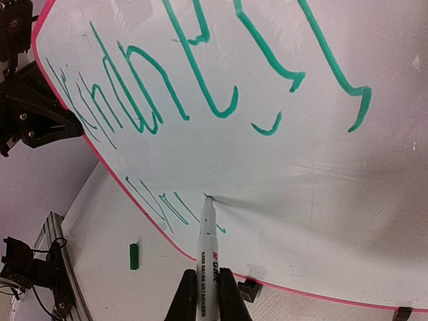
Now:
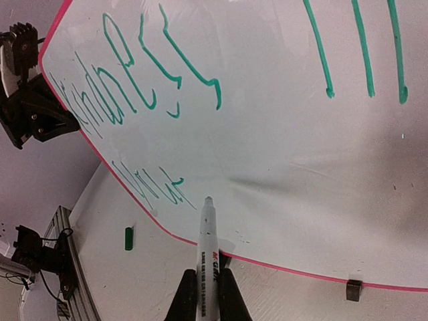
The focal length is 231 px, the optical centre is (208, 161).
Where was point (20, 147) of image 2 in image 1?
[5, 154]
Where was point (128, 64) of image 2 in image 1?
[195, 41]
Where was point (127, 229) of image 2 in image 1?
[132, 245]
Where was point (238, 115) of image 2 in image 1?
[379, 145]
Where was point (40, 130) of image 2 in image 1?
[31, 134]
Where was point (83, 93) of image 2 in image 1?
[96, 86]
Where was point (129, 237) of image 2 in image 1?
[134, 254]
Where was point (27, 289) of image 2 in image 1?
[17, 299]
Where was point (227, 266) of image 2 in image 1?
[257, 293]
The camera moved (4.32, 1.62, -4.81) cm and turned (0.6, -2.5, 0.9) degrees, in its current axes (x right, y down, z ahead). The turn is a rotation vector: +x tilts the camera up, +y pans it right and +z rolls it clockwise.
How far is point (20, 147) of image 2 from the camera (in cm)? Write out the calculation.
Match in image 1: (5, 154)
Lens distortion: too large to triangulate
Depth by eye ≈ 22.3 cm
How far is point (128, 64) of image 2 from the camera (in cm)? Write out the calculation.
Match in image 1: (195, 41)
Lens distortion: too large to triangulate
Depth by eye ≈ 11.7 cm
